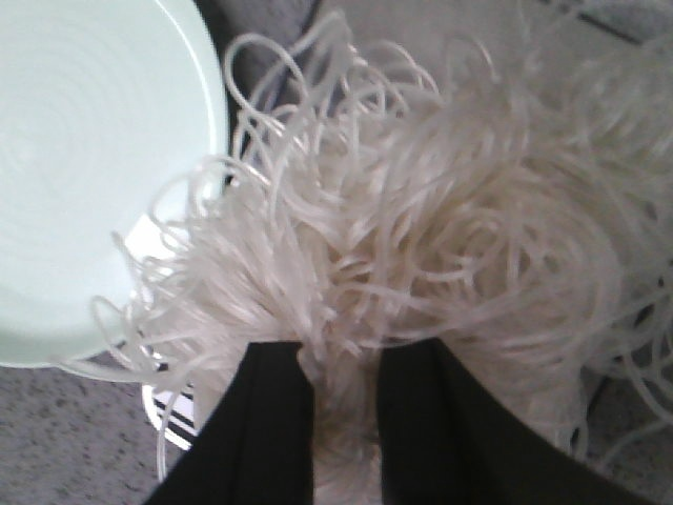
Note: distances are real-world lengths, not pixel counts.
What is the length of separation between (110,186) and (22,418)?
0.116 meters

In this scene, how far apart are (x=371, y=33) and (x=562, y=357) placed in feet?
0.390

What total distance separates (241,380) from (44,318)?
0.167m

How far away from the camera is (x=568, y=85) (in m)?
0.165

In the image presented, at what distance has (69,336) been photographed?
0.219 metres

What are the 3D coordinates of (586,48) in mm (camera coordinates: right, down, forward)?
(80, -61, 166)

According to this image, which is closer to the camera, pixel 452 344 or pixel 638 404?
pixel 452 344

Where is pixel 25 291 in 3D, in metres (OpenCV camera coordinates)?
(-0.135, 0.023, 0.230)

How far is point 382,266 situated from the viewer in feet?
0.388

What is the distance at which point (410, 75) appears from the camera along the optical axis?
0.176 meters

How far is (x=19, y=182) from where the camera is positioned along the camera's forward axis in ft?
0.750

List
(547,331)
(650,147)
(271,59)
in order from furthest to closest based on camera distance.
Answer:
(271,59)
(650,147)
(547,331)

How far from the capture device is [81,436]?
235 mm

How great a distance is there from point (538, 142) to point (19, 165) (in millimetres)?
212

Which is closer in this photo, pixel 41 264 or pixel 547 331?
pixel 547 331

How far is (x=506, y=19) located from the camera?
0.553 ft

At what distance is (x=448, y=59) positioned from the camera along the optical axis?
0.562 ft

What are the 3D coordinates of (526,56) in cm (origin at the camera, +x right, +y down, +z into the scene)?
(6.2, -5.9, 16.7)

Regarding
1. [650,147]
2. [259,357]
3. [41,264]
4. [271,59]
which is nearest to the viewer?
[259,357]

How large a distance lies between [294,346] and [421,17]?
12.2cm

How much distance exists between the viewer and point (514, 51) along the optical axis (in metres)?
0.169

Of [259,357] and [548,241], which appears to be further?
[548,241]

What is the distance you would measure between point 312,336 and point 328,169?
0.042m
